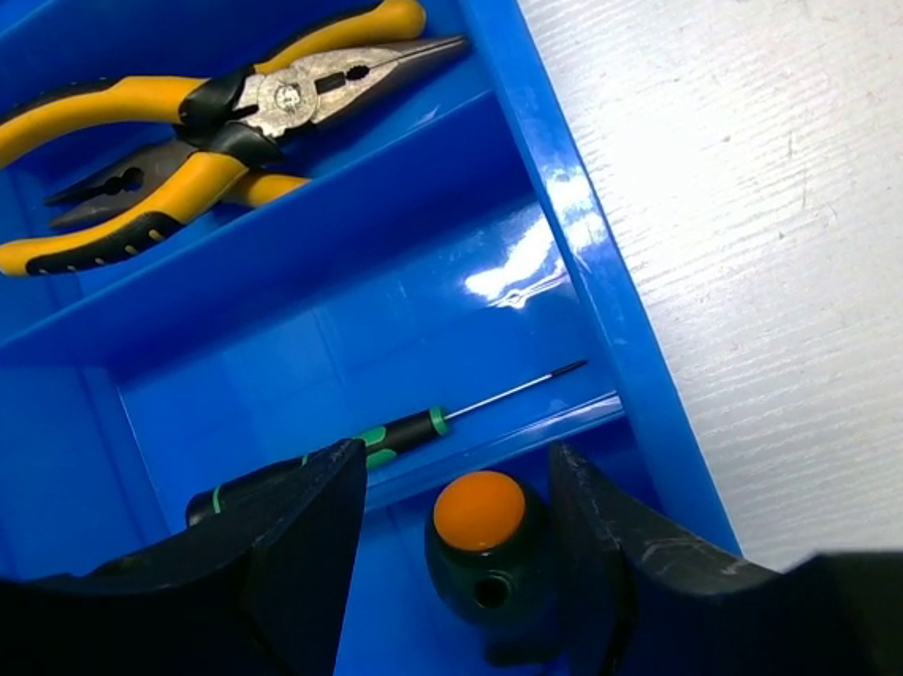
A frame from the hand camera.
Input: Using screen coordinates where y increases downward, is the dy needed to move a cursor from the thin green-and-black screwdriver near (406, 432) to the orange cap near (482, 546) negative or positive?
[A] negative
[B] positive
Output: B
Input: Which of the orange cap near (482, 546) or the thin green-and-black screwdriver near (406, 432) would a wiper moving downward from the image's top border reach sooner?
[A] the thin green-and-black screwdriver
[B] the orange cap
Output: A
